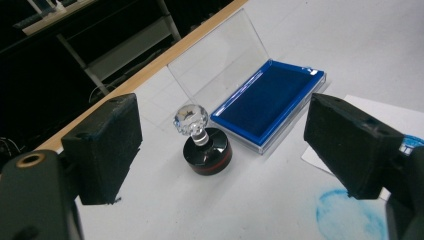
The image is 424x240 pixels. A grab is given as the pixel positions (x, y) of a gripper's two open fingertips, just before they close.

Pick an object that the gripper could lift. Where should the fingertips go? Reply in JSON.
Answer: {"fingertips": [[190, 155], [211, 115]]}

